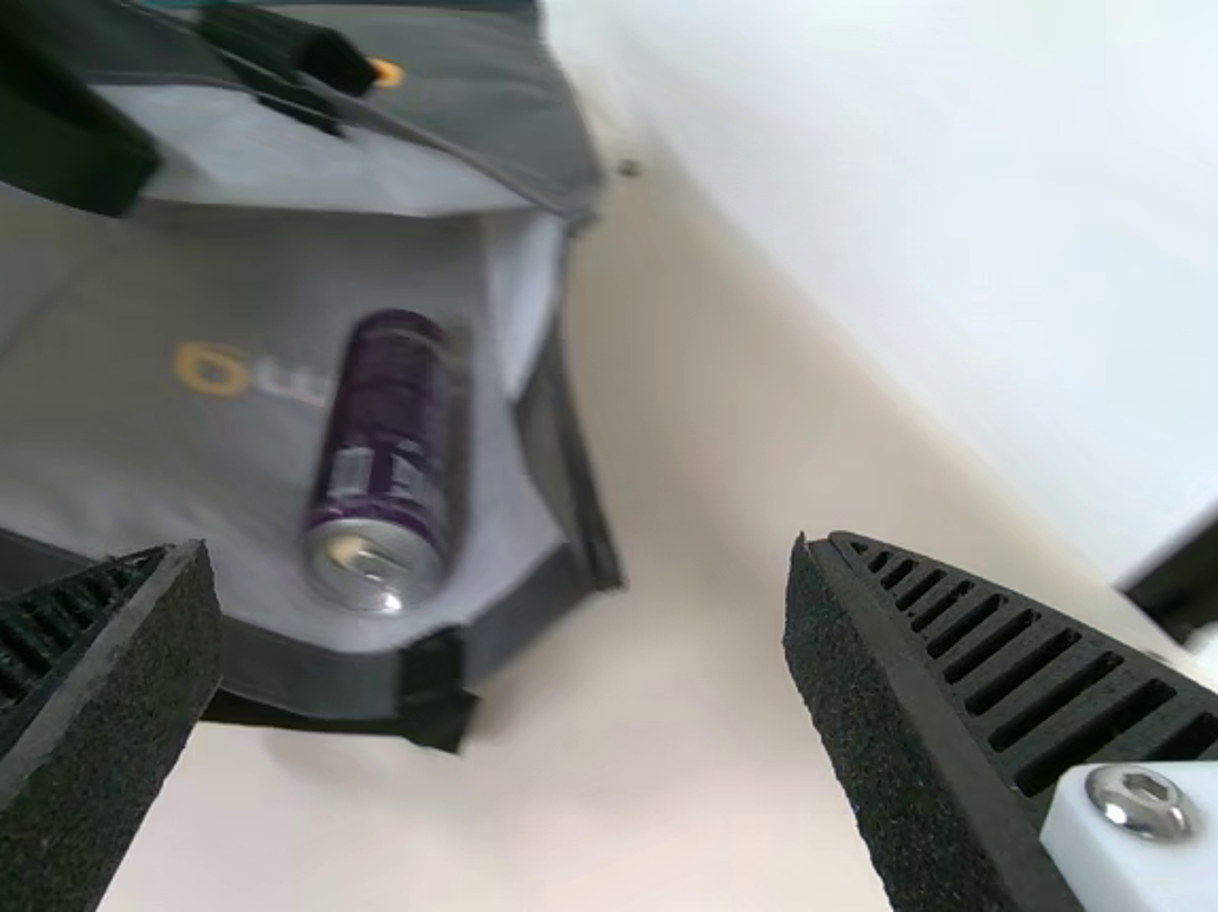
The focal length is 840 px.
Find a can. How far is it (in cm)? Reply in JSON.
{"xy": [376, 529], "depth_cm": 31.3}
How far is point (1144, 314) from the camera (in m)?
0.338
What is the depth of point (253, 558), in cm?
33.2
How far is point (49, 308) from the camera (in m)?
0.383
